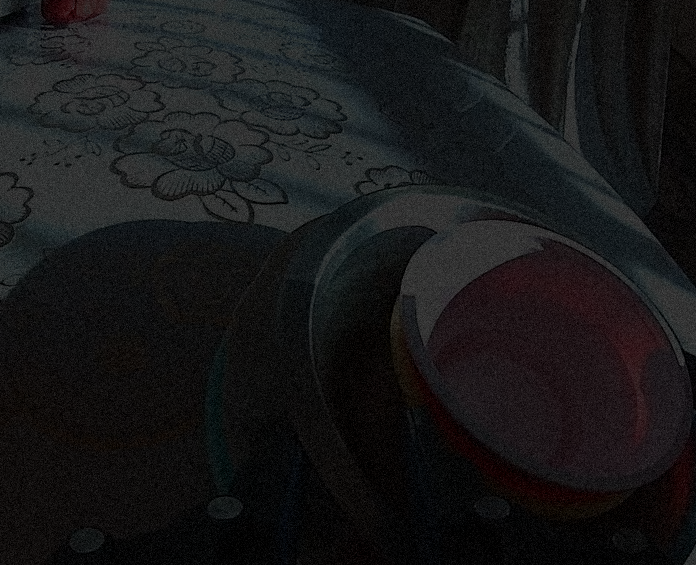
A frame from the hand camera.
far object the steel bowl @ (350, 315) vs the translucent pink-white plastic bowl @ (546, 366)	the translucent pink-white plastic bowl
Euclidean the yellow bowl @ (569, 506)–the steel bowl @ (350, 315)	9 cm
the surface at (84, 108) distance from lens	30 cm
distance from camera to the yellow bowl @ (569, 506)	11 cm
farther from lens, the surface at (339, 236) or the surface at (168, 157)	the surface at (168, 157)
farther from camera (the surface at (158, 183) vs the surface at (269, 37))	the surface at (269, 37)
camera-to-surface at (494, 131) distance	48 cm
